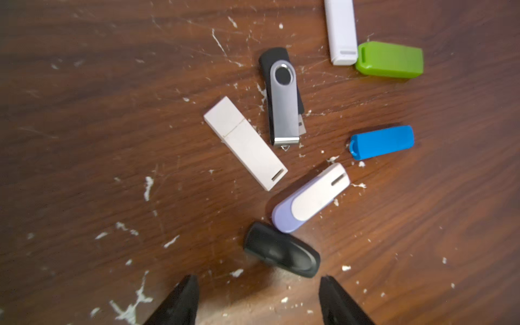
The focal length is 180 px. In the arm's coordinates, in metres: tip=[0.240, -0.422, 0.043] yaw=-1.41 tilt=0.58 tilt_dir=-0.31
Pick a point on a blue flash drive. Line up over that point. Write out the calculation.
Blue flash drive: at (374, 143)
Spot straight below the gripper: (250, 257)
Error right in the picture ≈ 0.095 m
Error up in the picture ≈ 0.073 m
Picture right, in the arm's axes = (cos(yaw), sin(yaw)) = (cos(-1.41), sin(-1.41)) = (0.160, -0.987)
Picture up, in the arm's axes = (-sin(yaw), cos(yaw)) = (0.987, 0.160)
Move = error right × picture right + error up × picture up = 0.095 × (0.160, -0.987) + 0.073 × (0.987, 0.160) = (0.087, -0.082) m
Target = tip + move = (0.240, -0.422) + (0.087, -0.082) = (0.327, -0.504) m
Distance to move = √(0.087² + (-0.082)²) = 0.120 m
Lined up already (within 0.02 m)? 0.120 ≥ 0.02, so no
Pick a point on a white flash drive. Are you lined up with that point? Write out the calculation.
White flash drive: at (224, 117)
Spot straight below the gripper: (250, 257)
Error right in the picture ≈ -0.017 m
Error up in the picture ≈ 0.082 m
Picture right, in the arm's axes = (cos(yaw), sin(yaw)) = (cos(-1.41), sin(-1.41)) = (0.160, -0.987)
Picture up, in the arm's axes = (-sin(yaw), cos(yaw)) = (0.987, 0.160)
Move = error right × picture right + error up × picture up = -0.017 × (0.160, -0.987) + 0.082 × (0.987, 0.160) = (0.078, 0.030) m
Target = tip + move = (0.240, -0.422) + (0.078, 0.030) = (0.318, -0.392) m
Distance to move = √(0.078² + 0.030²) = 0.084 m
Lined up (within 0.02 m)? 0.084 ≥ 0.02, so no
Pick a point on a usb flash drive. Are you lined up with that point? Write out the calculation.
Usb flash drive: at (296, 209)
Spot straight below the gripper: (250, 257)
Error right in the picture ≈ 0.030 m
Error up in the picture ≈ 0.029 m
Picture right, in the arm's axes = (cos(yaw), sin(yaw)) = (cos(-1.41), sin(-1.41)) = (0.160, -0.987)
Picture up, in the arm's axes = (-sin(yaw), cos(yaw)) = (0.987, 0.160)
Move = error right × picture right + error up × picture up = 0.030 × (0.160, -0.987) + 0.029 × (0.987, 0.160) = (0.033, -0.025) m
Target = tip + move = (0.240, -0.422) + (0.033, -0.025) = (0.273, -0.447) m
Distance to move = √(0.033² + (-0.025)²) = 0.041 m
Lined up (within 0.02 m)? 0.041 ≥ 0.02, so no
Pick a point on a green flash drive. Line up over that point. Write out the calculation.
Green flash drive: at (385, 59)
Spot straight below the gripper: (250, 257)
Error right in the picture ≈ 0.105 m
Error up in the picture ≈ 0.135 m
Picture right, in the arm's axes = (cos(yaw), sin(yaw)) = (cos(-1.41), sin(-1.41)) = (0.160, -0.987)
Picture up, in the arm's axes = (-sin(yaw), cos(yaw)) = (0.987, 0.160)
Move = error right × picture right + error up × picture up = 0.105 × (0.160, -0.987) + 0.135 × (0.987, 0.160) = (0.150, -0.082) m
Target = tip + move = (0.240, -0.422) + (0.150, -0.082) = (0.390, -0.504) m
Distance to move = √(0.150² + (-0.082)²) = 0.171 m
Lined up already (within 0.02 m)? 0.171 ≥ 0.02, so no
